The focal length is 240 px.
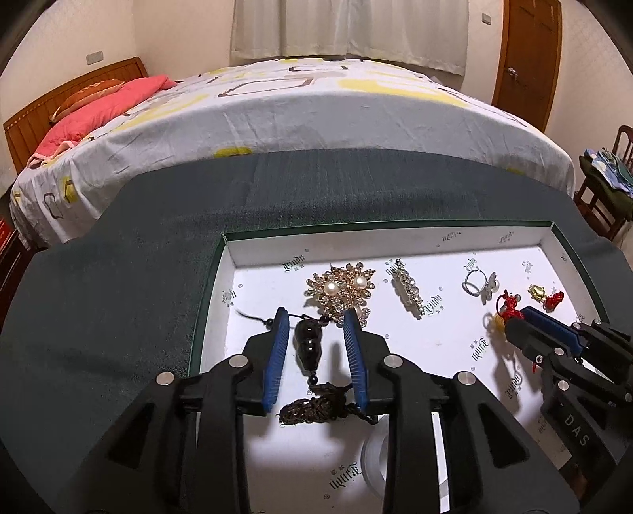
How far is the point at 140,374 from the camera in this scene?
0.402 ft

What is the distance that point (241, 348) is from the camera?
0.141 metres

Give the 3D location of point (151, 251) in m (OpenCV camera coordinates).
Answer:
(-0.162, -0.004, 0.200)

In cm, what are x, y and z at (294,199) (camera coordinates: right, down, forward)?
(-2.5, -6.4, 27.2)

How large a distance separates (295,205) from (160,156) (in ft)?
1.121

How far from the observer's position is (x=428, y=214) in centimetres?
24.9

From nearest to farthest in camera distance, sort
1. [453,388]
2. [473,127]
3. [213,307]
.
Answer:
[453,388], [213,307], [473,127]

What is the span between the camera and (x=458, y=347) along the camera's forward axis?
0.446ft

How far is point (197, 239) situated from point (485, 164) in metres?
0.479

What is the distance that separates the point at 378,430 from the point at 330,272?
0.357 ft

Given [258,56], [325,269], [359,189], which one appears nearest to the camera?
[325,269]

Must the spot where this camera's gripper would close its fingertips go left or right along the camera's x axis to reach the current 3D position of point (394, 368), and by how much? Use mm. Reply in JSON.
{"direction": "right", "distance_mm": 25}

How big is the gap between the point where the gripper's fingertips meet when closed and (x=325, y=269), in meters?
0.057

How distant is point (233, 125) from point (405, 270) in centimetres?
36.9

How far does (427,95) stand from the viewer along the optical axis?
0.359 metres

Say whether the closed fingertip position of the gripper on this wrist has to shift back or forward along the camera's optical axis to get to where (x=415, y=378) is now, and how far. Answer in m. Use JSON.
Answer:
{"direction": "back", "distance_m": 0.066}

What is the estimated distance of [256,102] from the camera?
34.7 centimetres

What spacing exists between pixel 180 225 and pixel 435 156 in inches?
15.45

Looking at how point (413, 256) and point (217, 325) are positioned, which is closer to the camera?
point (217, 325)

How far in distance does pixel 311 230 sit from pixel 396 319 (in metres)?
0.084

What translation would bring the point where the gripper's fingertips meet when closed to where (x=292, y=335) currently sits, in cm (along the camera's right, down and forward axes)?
(-1.5, 1.6, 1.7)

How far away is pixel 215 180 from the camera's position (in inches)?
12.32

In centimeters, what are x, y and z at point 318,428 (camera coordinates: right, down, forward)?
(0.1, 9.5, 11.0)

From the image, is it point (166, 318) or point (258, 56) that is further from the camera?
point (258, 56)

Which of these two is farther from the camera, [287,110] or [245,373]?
[287,110]

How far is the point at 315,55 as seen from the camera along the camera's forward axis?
121.4 cm

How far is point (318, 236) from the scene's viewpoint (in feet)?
0.558
